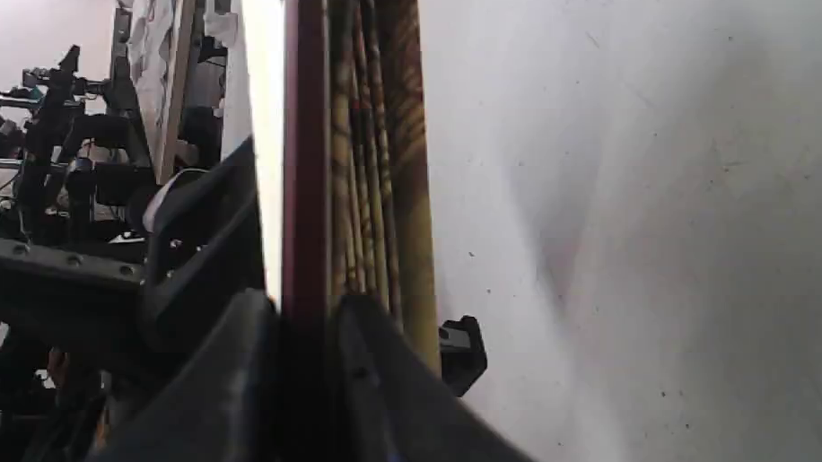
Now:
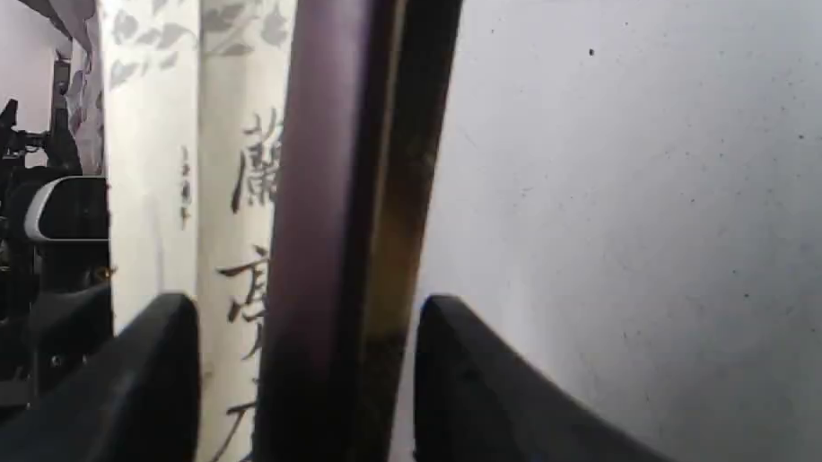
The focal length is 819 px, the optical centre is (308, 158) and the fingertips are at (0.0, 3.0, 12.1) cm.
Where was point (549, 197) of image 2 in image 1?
[768, 168]
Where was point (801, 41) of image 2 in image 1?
out of view
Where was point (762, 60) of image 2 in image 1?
out of view
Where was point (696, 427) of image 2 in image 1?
out of view
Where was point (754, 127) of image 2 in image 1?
out of view
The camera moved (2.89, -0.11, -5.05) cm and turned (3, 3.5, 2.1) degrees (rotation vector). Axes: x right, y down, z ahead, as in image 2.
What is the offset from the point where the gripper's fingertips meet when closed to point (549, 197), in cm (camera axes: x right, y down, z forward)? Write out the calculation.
Match in image 1: (768, 168)
Lens distortion: small
Without the rotation = (768, 168) rotated by (-3, -3.5, -2.1) degrees = (706, 194)
Parallax in x = 706 - 549 = 157 px
Pixels from centre = 706 - 308 = 398 px
Depth = (focal length * move right - pixels from centre * move ahead) / parallax = (819 * 2.89 - 398 * (-5.05)) / 157 = (2366.91 - (-2009.9)) / 157 = 4376.81 / 157 = 27.9 cm
Right of the camera = (x - centre x) * depth / focal length = (549 - 308) * 27.9 / 819 = 8.2 cm
Down from the camera = (y - centre y) * depth / focal length = (197 - 158) * 27.9 / 819 = 1.3 cm
From the fingertips = (right, down, depth) - fingertips = (8.2, 1.3, 27.9) - (0.0, 3.0, 12.1) = (8.2, -1.7, 15.8) cm
Would closing now pinch that exact spot? no
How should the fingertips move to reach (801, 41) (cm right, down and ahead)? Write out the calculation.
Match in image 1: out of view, so can't triangulate
Estimated depth: about 19.4 cm
Right of the camera = (x - centre x) * depth / focal length = (801 - 308) * 19.4 / 819 = 11.7 cm
Down from the camera = (y - centre y) * depth / focal length = (41 - 158) * 19.4 / 819 = -2.8 cm
From the fingertips = (right, down, depth) - fingertips = (11.7, -2.8, 19.4) - (0.0, 3.0, 12.1) = (11.7, -5.8, 7.3) cm
Would closing now pinch that exact spot? no
